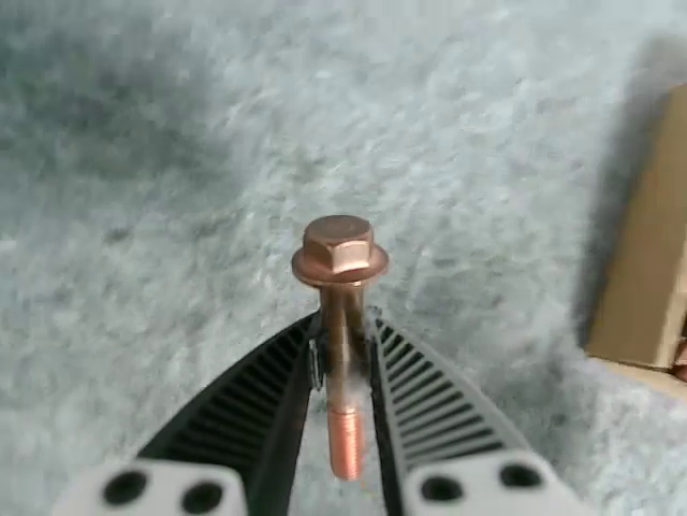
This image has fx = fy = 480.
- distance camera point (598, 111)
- It's 0.246 metres away.
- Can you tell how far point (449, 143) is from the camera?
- Around 0.220 metres.
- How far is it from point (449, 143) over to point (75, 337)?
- Roughly 0.171 metres in a straight line.
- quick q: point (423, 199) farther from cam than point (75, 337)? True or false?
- true
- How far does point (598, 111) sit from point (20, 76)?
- Just about 0.254 metres.
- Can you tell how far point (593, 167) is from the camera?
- 0.245 metres from the camera.
